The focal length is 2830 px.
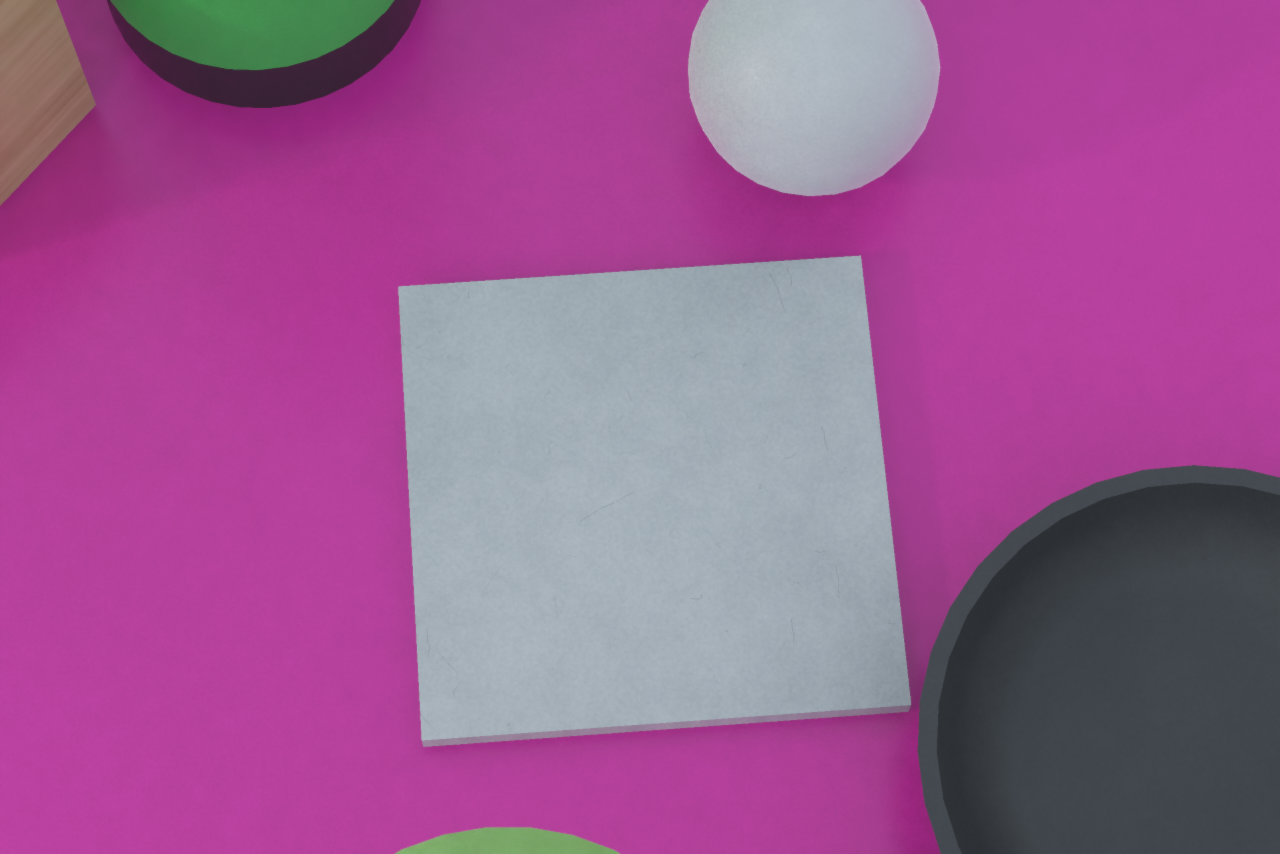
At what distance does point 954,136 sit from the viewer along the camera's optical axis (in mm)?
502

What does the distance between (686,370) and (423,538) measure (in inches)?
2.10

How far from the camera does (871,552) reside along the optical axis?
47.1cm

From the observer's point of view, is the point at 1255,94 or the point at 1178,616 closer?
the point at 1178,616

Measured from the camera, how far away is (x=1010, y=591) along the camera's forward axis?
457 millimetres

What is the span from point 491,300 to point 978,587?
9.9 centimetres

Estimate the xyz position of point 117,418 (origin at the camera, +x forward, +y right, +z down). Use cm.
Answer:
(48.2, -8.9, -0.1)

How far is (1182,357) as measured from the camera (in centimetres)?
48.8

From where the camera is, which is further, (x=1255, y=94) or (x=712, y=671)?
(x=1255, y=94)

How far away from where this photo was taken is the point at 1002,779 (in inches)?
17.94

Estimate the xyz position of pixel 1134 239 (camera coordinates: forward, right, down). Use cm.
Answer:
(49.5, 8.7, -3.3)

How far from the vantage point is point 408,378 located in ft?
1.576

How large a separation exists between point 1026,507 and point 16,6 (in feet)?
0.610

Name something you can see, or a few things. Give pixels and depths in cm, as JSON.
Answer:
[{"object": "tile", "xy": [648, 502], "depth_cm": 47.3}]

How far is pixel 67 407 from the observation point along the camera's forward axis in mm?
483

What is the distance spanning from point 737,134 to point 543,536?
2.92 inches

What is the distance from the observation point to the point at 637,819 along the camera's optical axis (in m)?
0.460
